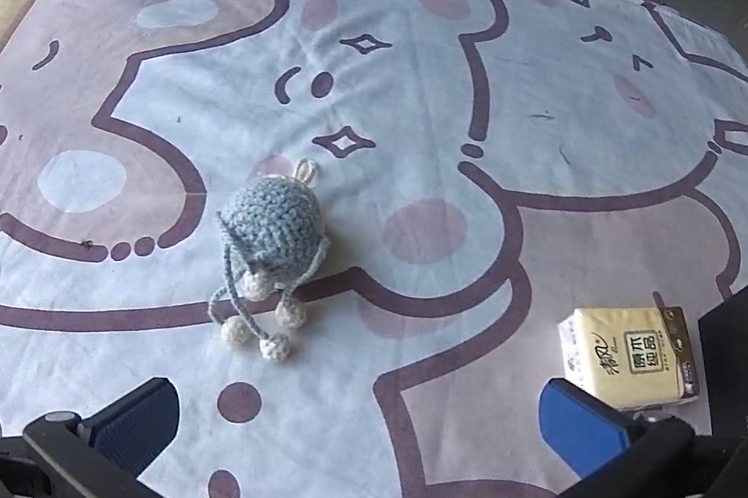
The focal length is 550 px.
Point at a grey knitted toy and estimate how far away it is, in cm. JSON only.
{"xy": [272, 222], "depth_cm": 24.4}
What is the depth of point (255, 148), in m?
0.324
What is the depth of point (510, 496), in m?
0.241
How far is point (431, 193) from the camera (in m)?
0.319
